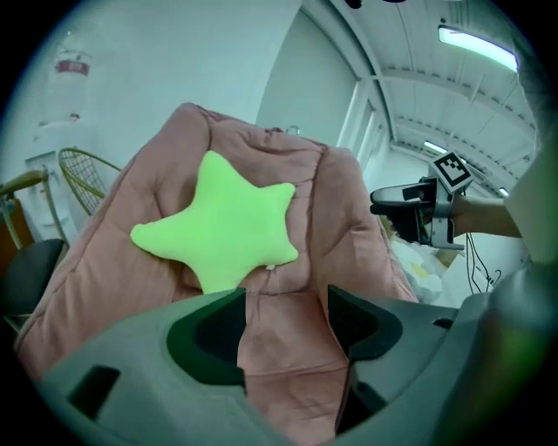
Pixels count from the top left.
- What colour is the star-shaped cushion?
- Bright green
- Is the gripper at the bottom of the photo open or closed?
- The gripper is open, with a gap between its two jaws.
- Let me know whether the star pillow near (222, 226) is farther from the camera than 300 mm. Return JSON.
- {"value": false}
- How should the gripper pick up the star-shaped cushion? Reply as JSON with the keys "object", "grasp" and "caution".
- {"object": "star-shaped cushion", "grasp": "pinch one of its points between the jaws", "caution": "close gently and avoid catching the padded fabric behind it"}
